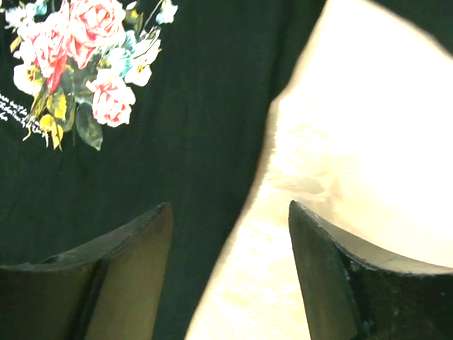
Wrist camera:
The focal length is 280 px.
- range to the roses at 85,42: 10.6 inches
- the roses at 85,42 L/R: left
